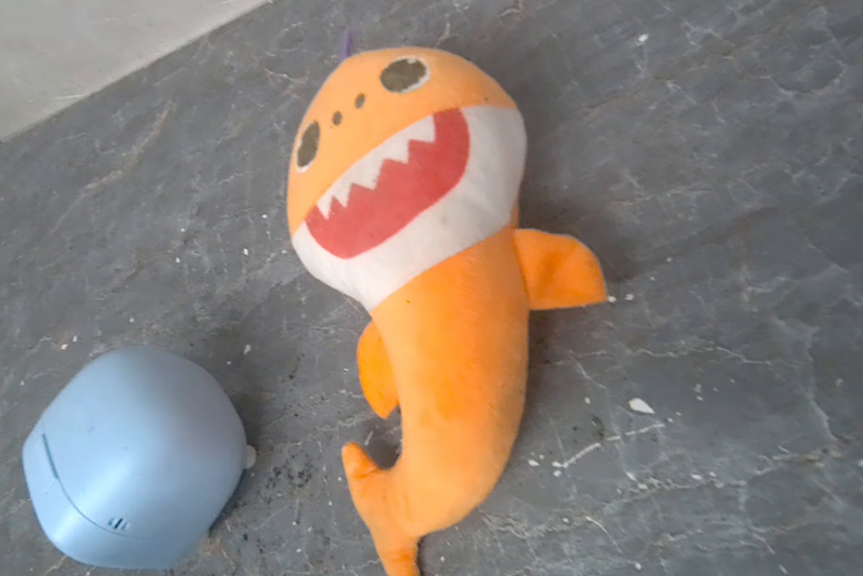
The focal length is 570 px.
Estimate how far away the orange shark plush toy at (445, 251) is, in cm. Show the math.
Actual span ≈ 17.8 cm
Edges: (399, 48), (498, 479)
Apparent span = √((498 - 399)² + (479 - 48)²) = 442 px
Depth = focal length · actual span / apparent span = 570 · 17.8 / 442 = 23.0 cm
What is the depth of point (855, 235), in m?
0.219
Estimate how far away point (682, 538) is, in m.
0.218
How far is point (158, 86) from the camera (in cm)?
55.1
